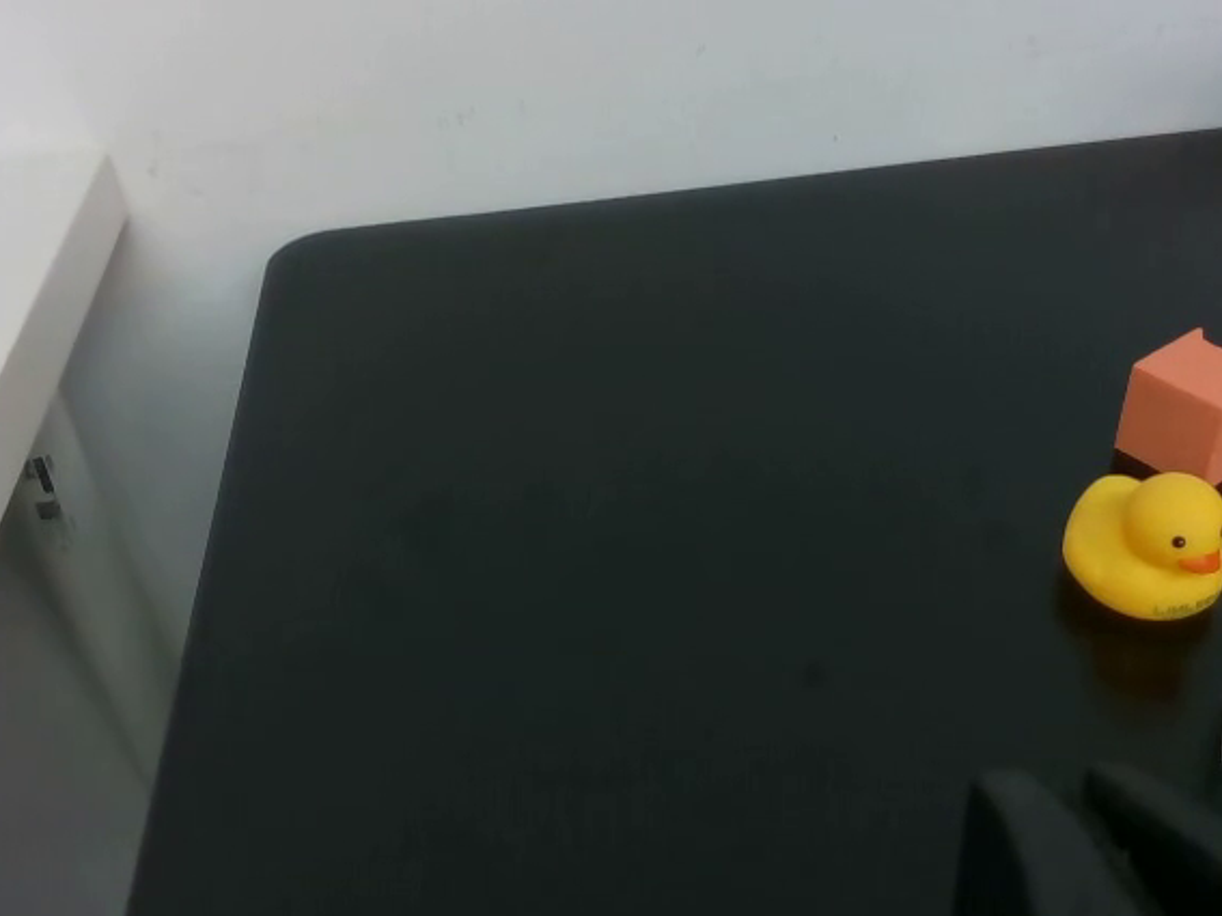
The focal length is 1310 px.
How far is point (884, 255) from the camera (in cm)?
60.3
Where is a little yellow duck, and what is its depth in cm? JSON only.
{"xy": [1151, 546], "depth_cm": 40.6}
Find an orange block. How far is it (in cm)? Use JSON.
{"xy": [1186, 408], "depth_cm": 45.1}
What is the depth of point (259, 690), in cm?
42.3
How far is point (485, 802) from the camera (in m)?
0.381
